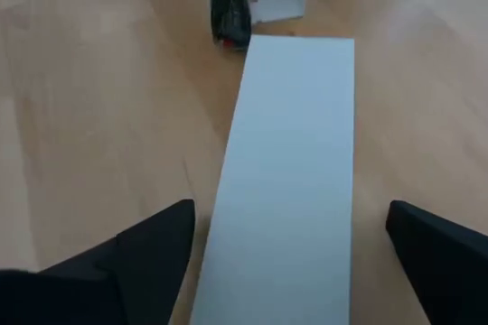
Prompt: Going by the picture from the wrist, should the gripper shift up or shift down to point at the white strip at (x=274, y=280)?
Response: down

